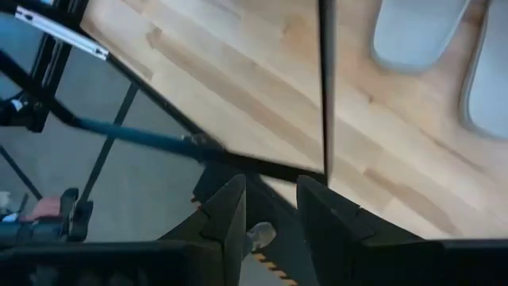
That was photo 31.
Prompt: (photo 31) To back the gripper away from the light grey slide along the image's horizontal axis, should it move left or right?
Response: left

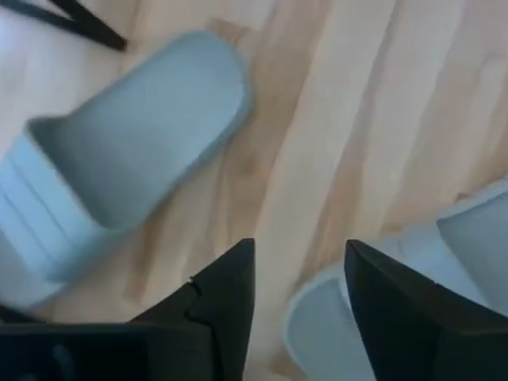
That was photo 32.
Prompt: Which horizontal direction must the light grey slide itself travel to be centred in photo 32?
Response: right

